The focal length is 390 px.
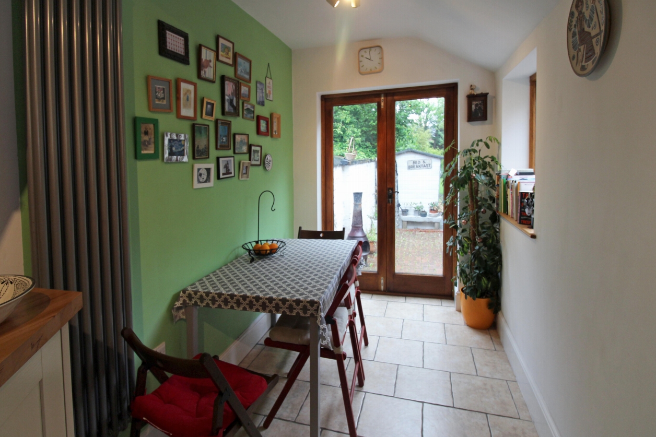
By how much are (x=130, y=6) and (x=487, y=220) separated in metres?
2.93

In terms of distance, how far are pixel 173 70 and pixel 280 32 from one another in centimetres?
155

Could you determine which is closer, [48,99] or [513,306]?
[48,99]

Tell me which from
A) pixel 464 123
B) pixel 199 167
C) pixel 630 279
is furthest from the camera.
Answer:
pixel 464 123

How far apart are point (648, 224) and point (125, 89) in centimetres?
205

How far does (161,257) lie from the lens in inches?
79.8

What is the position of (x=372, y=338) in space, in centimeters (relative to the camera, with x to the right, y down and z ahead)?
(35, 96, 310)

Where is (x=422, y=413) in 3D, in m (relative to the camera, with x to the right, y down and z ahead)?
(0.53, 1.10, 2.18)

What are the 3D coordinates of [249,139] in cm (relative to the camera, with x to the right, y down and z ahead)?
(-60, -61, 296)

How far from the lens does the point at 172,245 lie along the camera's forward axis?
212 centimetres

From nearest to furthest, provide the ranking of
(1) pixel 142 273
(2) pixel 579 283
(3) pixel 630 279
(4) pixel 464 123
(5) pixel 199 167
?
(3) pixel 630 279
(2) pixel 579 283
(1) pixel 142 273
(5) pixel 199 167
(4) pixel 464 123

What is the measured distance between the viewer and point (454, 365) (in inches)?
105

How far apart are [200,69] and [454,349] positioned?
2.60 m

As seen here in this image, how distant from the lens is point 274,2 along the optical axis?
9.02 ft

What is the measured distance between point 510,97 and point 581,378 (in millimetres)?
2223

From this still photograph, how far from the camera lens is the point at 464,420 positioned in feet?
6.94

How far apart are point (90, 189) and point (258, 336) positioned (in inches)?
77.7

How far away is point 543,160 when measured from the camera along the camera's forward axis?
2.06m

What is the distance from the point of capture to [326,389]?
241 centimetres

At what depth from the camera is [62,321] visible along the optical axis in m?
0.96

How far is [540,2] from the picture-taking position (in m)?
1.95

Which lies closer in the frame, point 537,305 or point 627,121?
point 627,121

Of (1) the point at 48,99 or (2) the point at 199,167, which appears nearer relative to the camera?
(1) the point at 48,99
